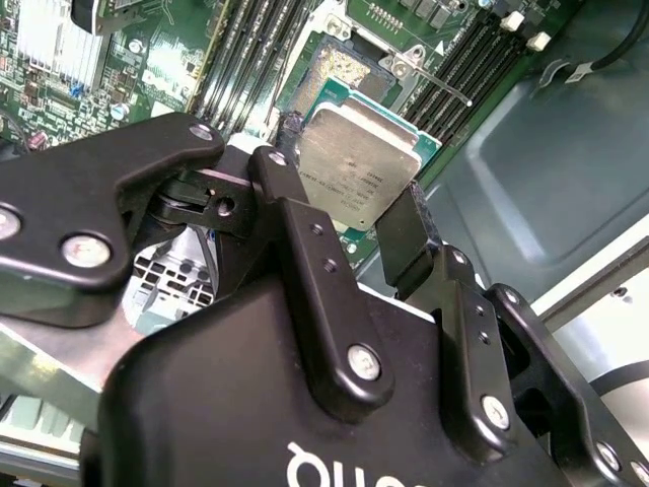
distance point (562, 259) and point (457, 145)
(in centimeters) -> Best guess: 13.5 cm.
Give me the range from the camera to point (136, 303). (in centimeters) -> Somewhere near 31.5 cm.
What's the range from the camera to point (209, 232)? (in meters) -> Estimated at 0.310 m.
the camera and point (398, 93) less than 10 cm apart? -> No.
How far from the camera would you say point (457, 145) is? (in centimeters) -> Approximately 27.4 cm.
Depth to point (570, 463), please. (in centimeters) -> Around 8.6 cm.
